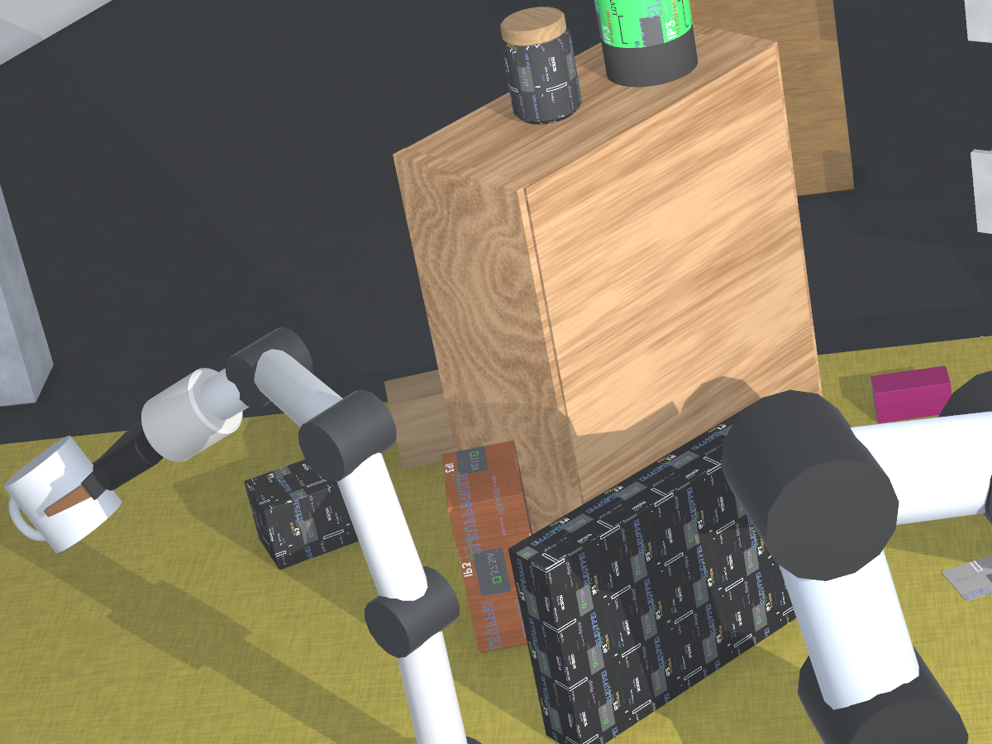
- For this photo, is point [178, 255] or the mug at [51, 487] closer to the camera?
- the mug at [51, 487]
- How far away from the viewer does the box at [298, 514] sit? A rough figure will do.
- about 2.5m
- Compute the norm of the vector from the jar at [540, 65] to the box at [298, 514]. A rough figure will do.
- about 0.5m
- Tell which is farther away: point [681, 594] or point [277, 50].
- point [277, 50]
- How far away from the viewer does the jar at [540, 65] sit? A rough figure will do.
- about 2.3m
- how far between the mug at [51, 487] and point [178, 255]
A rough figure will do.
- about 2.6m
